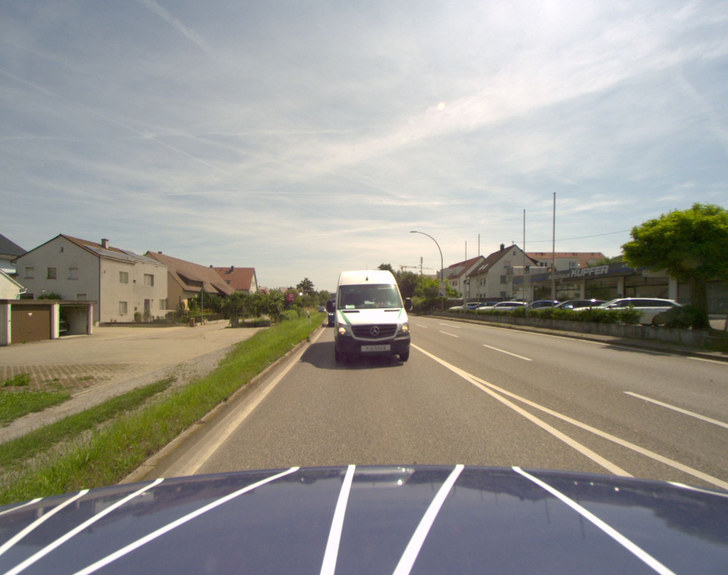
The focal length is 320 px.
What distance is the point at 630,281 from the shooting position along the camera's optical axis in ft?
88.3

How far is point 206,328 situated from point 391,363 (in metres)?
26.6

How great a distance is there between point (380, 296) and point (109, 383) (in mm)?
8075

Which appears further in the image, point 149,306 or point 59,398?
point 149,306

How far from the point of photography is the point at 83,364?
1133 cm

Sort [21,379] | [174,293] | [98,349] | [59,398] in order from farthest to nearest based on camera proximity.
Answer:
[174,293] > [98,349] > [21,379] > [59,398]

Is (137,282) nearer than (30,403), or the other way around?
(30,403)

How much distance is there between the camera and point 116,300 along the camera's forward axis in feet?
110

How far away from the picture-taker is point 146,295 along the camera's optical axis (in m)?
38.8

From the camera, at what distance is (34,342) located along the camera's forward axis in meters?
18.2

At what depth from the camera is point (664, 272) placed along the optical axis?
10748 mm

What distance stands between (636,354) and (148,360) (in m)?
16.6

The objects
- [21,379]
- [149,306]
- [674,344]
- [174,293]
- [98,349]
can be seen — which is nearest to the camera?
[21,379]

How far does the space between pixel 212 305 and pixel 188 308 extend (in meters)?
5.48

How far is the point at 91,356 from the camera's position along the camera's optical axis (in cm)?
1314

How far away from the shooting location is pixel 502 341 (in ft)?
42.0

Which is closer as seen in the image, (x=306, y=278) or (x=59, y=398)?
(x=59, y=398)

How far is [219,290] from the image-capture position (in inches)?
2435

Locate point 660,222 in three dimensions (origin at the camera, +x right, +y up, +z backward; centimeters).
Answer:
(958, 207, -1089)

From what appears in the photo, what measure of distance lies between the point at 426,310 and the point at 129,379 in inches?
1462

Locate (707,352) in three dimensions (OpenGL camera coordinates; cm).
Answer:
(913, -174, -878)

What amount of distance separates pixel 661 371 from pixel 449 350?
529 centimetres

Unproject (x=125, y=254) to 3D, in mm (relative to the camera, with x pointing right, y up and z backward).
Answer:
(-29373, 3922, -38502)
